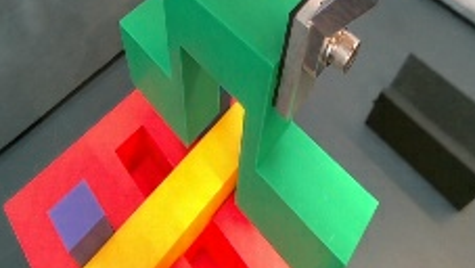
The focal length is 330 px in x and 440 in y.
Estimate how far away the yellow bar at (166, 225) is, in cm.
25.9
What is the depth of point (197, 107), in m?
0.216
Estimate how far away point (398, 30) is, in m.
0.478
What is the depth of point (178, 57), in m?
0.177
